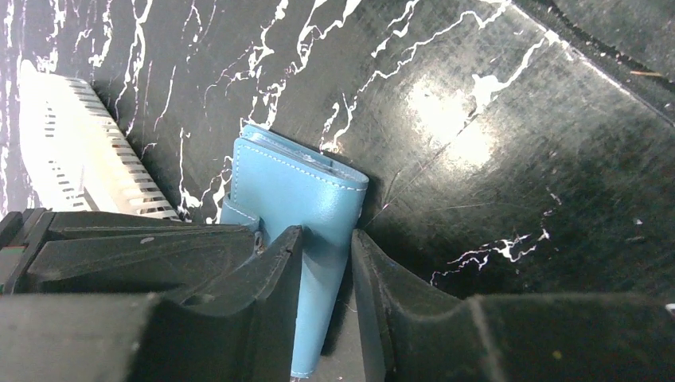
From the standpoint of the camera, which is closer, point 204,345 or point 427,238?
point 204,345

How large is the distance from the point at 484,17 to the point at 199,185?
18.2cm

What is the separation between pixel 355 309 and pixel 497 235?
0.074 meters

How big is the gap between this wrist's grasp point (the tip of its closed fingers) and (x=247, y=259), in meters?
0.042

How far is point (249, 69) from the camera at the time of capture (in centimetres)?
17.7

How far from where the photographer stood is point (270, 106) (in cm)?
17.2

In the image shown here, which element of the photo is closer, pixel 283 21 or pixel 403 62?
pixel 403 62

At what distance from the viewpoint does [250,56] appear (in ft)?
0.575

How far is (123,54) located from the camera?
0.838ft

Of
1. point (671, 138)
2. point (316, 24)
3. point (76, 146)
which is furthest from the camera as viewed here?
point (76, 146)

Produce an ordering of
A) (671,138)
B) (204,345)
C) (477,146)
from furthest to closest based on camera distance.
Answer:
(477,146), (671,138), (204,345)

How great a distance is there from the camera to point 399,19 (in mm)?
126

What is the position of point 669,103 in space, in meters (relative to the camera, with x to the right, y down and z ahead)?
(0.093, -0.025, 0.094)

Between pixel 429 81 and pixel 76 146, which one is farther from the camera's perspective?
pixel 76 146

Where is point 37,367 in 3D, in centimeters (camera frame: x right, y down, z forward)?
(-2.5, 1.5, 2.9)

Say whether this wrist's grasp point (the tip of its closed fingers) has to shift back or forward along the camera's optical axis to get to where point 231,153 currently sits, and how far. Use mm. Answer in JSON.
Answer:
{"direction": "forward", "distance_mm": 47}

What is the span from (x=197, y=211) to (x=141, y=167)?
6.5cm

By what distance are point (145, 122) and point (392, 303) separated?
0.806 feet

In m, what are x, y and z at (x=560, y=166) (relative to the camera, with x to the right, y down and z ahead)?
(0.070, -0.008, 0.103)

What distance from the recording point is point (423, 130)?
0.127 metres

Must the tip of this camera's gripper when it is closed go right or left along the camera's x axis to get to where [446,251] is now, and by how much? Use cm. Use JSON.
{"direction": "right", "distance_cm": 4.6}

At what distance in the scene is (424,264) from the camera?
13.5 centimetres

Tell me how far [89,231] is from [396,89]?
0.134m

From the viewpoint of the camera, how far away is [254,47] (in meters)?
0.173

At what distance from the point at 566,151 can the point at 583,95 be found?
0.054ft

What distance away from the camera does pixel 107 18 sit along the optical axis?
0.262 meters

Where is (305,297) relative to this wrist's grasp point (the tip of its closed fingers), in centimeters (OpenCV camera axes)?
(-0.9, 2.9, 0.5)
